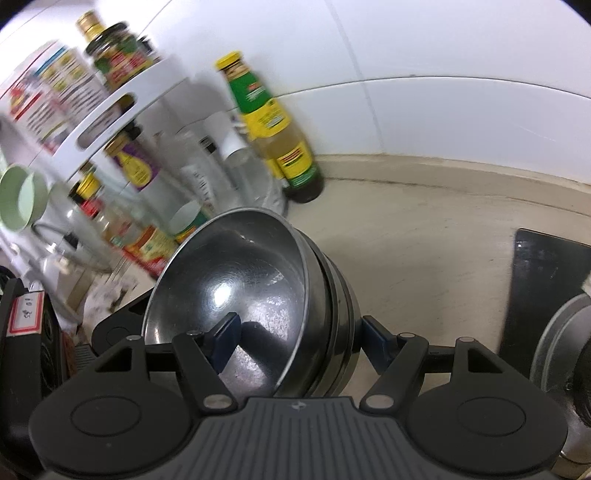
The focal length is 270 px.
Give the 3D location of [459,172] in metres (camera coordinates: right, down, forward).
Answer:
(0.225, -0.115, 0.322)

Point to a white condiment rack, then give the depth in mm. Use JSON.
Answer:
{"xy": [122, 96], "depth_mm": 225}

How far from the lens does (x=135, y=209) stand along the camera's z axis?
32.4 centimetres

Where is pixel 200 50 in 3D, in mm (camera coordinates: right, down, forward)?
(-163, -349, 349)

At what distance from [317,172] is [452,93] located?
0.253 metres

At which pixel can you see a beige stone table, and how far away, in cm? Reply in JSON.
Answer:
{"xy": [424, 229], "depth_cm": 33.5}

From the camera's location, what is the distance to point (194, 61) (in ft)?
1.233

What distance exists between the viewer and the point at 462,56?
199mm

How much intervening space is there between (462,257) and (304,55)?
33.1 centimetres

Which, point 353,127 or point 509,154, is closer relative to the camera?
point 509,154

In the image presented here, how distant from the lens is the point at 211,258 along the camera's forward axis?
0.159 meters

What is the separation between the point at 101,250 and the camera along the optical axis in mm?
567

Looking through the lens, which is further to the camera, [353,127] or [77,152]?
[353,127]

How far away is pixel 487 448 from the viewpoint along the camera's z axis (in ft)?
0.115

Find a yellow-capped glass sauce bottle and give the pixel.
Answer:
[273,122]

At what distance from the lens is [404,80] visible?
0.880 ft

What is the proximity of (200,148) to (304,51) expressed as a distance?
7.61 inches

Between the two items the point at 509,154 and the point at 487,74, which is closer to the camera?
the point at 487,74

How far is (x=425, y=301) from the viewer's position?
28.3 cm

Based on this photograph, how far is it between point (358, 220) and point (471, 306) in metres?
0.202
